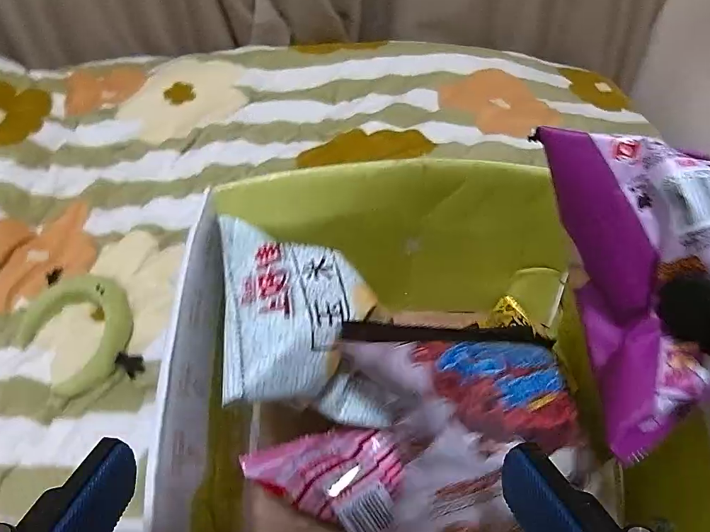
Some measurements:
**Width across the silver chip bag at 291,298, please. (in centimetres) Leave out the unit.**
6.5

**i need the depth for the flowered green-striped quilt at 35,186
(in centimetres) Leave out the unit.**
66.3

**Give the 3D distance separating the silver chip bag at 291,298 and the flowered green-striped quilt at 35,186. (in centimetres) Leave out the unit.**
74.8

